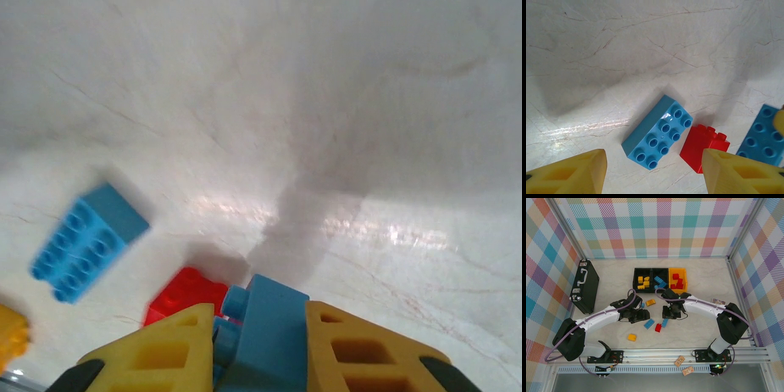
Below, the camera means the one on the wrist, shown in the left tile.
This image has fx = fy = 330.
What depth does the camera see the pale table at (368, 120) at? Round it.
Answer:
About 12 centimeters
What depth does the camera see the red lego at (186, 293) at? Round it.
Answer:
About 15 centimeters
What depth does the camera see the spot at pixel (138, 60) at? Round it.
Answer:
About 13 centimeters
